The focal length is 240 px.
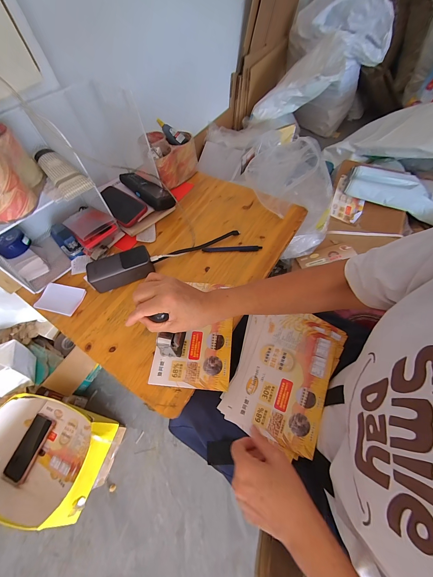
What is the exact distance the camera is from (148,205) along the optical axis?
0.596m

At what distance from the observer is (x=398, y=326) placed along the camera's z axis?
26.7 cm

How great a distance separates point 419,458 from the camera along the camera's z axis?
183 millimetres

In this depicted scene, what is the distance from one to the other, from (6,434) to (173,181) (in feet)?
2.820

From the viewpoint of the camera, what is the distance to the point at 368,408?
0.248 metres

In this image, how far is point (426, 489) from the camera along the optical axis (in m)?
0.173

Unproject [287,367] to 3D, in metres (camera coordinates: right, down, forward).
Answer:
(0.134, 0.149, 0.450)

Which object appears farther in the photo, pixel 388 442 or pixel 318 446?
pixel 318 446

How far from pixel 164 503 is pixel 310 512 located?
0.673 m

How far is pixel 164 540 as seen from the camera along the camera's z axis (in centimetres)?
67.7

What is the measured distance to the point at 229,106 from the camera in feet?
4.441

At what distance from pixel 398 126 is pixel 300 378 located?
1270 millimetres

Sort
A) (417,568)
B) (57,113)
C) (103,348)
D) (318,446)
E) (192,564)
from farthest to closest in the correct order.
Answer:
(192,564) → (57,113) → (103,348) → (318,446) → (417,568)

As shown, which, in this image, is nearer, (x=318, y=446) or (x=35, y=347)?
(x=318, y=446)

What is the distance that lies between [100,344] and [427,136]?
1403 millimetres

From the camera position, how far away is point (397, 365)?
0.241m

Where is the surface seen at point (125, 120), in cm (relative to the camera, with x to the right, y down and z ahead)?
(-22.7, -42.0, 58.3)

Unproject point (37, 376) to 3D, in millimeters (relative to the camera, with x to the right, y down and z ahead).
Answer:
(-551, 270, 731)

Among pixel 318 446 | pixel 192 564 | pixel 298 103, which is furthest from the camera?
pixel 298 103

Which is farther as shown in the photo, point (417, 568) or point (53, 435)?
point (53, 435)

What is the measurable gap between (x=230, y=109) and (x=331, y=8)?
67.0 cm

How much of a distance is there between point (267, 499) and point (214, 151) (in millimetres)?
1345

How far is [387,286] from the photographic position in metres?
0.294
